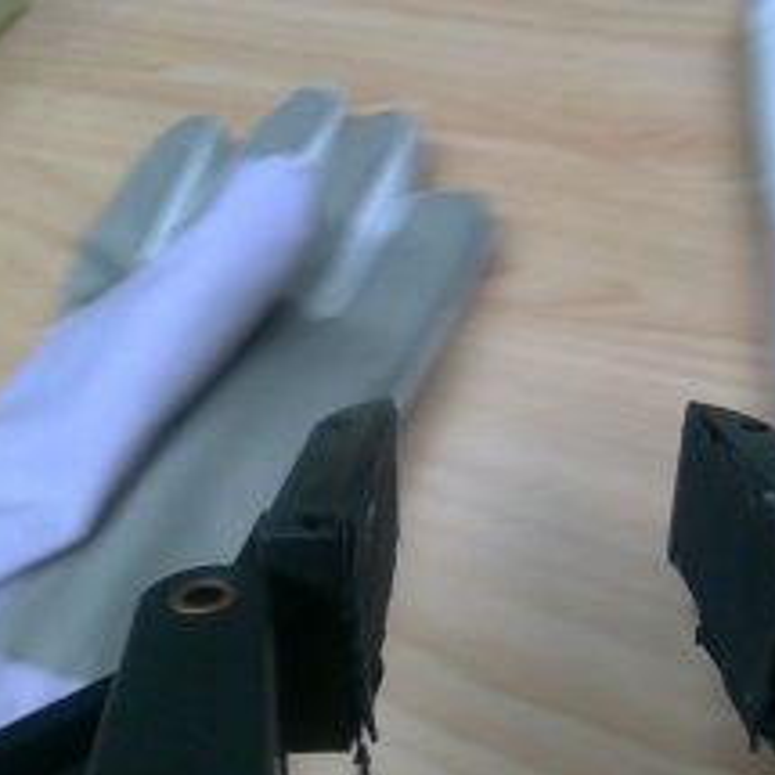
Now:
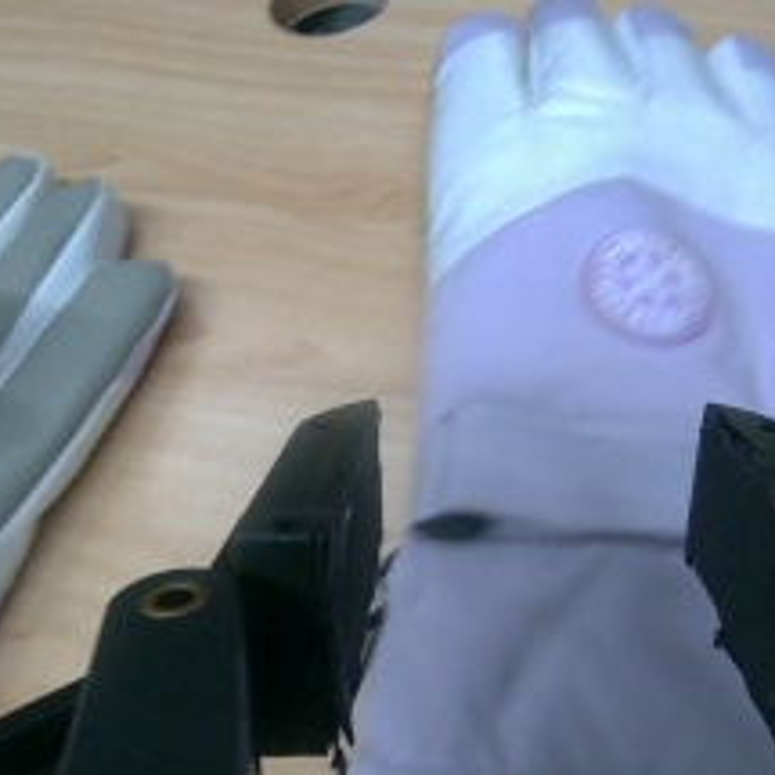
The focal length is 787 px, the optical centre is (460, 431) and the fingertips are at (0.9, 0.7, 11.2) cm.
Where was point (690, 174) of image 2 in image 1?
out of view
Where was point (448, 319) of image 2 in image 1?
out of view
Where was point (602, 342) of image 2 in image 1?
out of view
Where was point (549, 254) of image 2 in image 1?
out of view
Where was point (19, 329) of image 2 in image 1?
[352, 253]
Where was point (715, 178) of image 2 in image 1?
out of view
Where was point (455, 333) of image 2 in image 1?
out of view
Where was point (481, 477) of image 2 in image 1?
out of view
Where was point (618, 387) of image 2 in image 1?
out of view
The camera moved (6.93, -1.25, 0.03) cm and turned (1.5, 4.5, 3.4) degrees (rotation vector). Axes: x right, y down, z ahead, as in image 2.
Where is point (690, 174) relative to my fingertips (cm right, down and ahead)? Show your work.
Same point in image 1: out of view, so can't triangulate
Depth: about 19.4 cm
Right of the camera = (x - centre x) * depth / focal length = (690 - 460) * 19.4 / 787 = 5.7 cm
Down from the camera = (y - centre y) * depth / focal length = (174 - 431) * 19.4 / 787 = -6.3 cm
Offset = (right, down, depth) - fingertips = (5.7, -6.3, 19.4) - (0.9, 0.7, 11.2) = (4.8, -7.0, 8.2) cm
If I closed now, would that point be between the fingertips? no
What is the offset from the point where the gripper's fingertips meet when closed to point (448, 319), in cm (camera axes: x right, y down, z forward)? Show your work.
Same point in image 1: out of view, so can't triangulate
Depth: about 18.6 cm
Right of the camera = (x - centre x) * depth / focal length = (448 - 460) * 18.6 / 787 = -0.3 cm
Down from the camera = (y - centre y) * depth / focal length = (319 - 431) * 18.6 / 787 = -2.6 cm
Offset = (right, down, depth) - fingertips = (-0.3, -2.6, 18.6) - (0.9, 0.7, 11.2) = (-1.2, -3.3, 7.4) cm
If I closed now, would that point be between the fingertips? no
